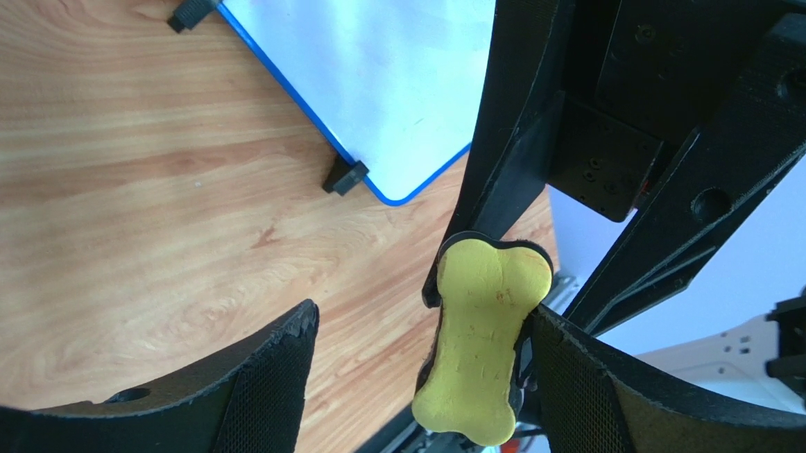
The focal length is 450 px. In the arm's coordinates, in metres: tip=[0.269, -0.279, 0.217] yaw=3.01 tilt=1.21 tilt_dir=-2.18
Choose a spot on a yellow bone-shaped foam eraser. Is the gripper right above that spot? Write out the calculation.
Yellow bone-shaped foam eraser: at (482, 343)
Where the gripper would land: (424, 311)
Gap right in the image ≈ 0.011 m
Gap up in the image ≈ -0.011 m
Image right, in the arm's axes = (cos(yaw), sin(yaw)) = (cos(3.01), sin(3.01)) = (-0.991, 0.131)
Image up, in the arm's axes = (-sin(yaw), cos(yaw)) = (-0.131, -0.991)
Move = gap right · image right + gap up · image up = 0.011 · (-0.991, 0.131) + (-0.011) · (-0.131, -0.991) = (-0.009, 0.012) m
Goal = tip + move = (0.269, -0.279) + (-0.009, 0.012) = (0.260, -0.267) m
Distance to move = √((-0.009)² + 0.012²) = 0.015 m
Lined up (within 0.02 m)? 0.015 < 0.02, so yes
